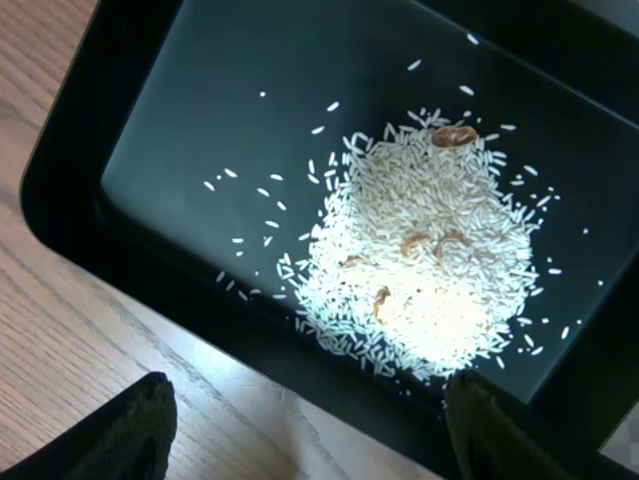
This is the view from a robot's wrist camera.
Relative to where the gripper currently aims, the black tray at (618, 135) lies 14.3cm right and 2.9cm up.
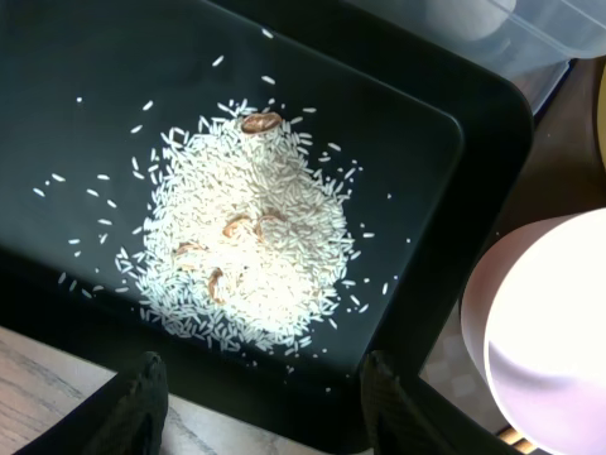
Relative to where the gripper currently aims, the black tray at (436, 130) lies 9.2cm right and 2.4cm up.
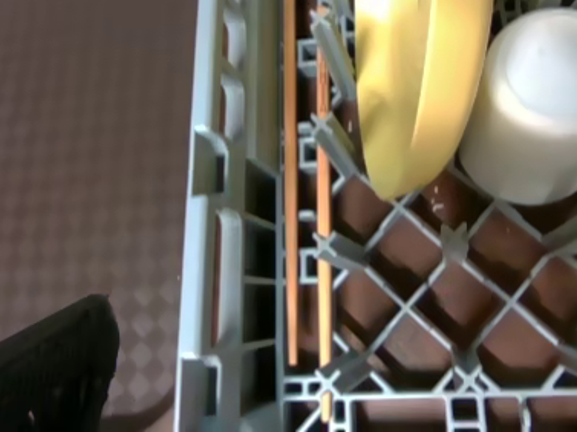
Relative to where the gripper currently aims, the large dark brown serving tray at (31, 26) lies 25.2cm left and 0.2cm up.
